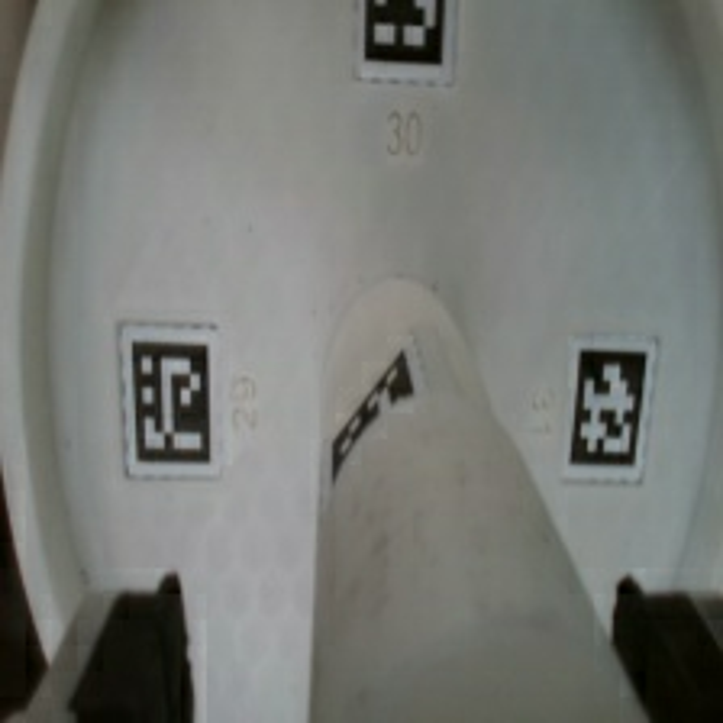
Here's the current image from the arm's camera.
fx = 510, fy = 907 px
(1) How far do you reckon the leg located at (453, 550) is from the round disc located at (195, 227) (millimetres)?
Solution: 96
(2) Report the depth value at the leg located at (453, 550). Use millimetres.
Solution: 60
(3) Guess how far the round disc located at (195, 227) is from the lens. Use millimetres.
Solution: 133
